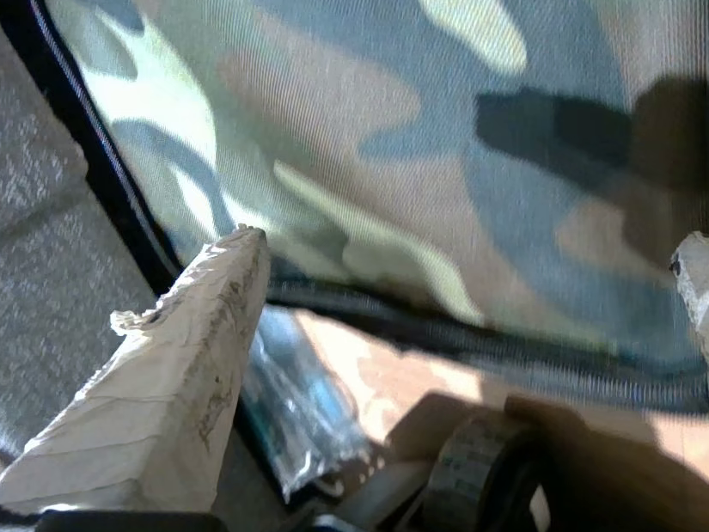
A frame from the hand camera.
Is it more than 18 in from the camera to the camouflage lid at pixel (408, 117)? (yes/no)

No.

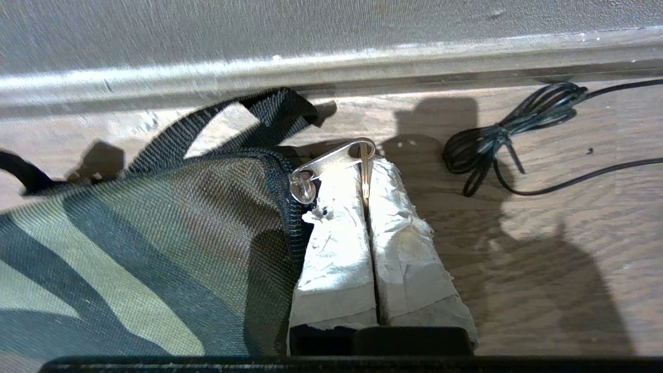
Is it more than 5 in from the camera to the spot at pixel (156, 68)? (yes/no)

Yes.

